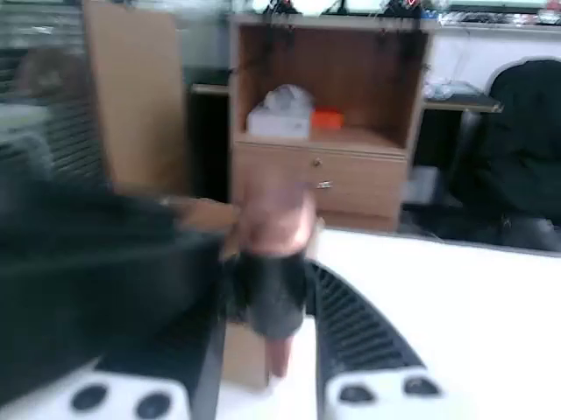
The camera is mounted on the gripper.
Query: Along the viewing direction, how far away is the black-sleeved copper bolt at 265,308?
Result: 0.125 m.
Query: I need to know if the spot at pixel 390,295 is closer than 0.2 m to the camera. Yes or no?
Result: No.
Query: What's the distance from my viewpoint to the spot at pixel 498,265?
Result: 0.391 m.
